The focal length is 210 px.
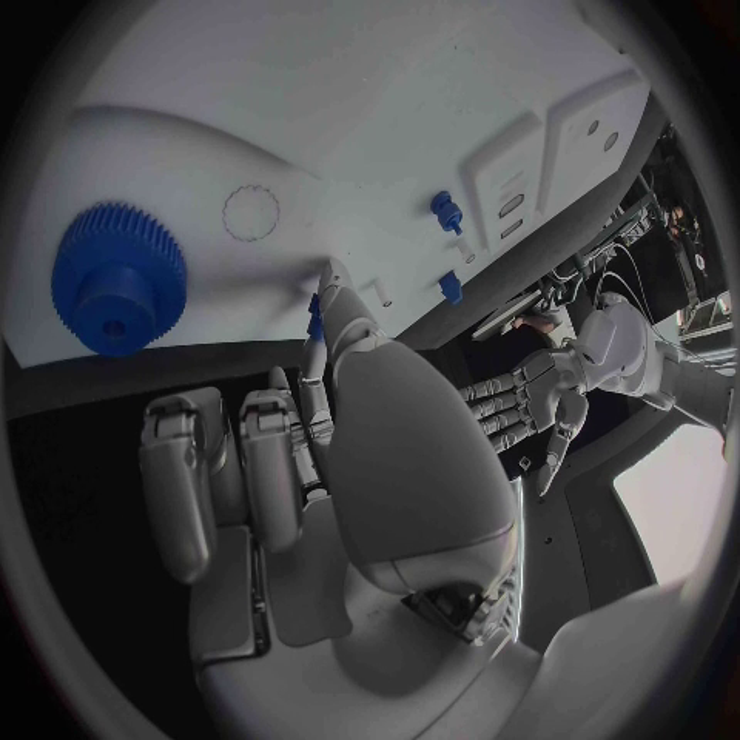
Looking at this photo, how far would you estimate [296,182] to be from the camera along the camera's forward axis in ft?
0.218

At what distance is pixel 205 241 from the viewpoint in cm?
6.5

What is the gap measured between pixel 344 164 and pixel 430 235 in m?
0.087

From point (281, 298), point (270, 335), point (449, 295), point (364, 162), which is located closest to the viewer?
point (364, 162)

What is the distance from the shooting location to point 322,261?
11.4 cm

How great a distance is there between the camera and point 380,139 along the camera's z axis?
0.206ft

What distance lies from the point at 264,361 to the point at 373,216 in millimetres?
143

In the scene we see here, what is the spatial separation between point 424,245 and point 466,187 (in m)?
0.047

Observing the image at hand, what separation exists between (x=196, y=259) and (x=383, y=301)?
124 mm

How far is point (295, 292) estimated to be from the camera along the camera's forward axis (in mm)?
125

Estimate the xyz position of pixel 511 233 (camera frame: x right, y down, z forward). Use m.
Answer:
(0.138, -0.103, 0.152)

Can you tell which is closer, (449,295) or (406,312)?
(449,295)

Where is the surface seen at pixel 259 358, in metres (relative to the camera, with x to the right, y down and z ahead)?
(-0.095, -0.008, 0.173)

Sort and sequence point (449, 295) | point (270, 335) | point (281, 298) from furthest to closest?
point (449, 295), point (270, 335), point (281, 298)

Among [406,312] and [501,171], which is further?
[406,312]

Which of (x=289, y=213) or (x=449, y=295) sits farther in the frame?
(x=449, y=295)

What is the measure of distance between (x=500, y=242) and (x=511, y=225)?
0.023m

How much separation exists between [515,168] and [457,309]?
28.1cm

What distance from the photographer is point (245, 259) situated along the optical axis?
8.5 cm

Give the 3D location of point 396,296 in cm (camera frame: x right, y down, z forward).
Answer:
(3.2, -5.8, 19.8)

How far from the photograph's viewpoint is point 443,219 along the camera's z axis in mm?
103

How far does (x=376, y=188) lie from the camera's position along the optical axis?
8.5cm

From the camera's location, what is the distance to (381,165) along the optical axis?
0.074 metres
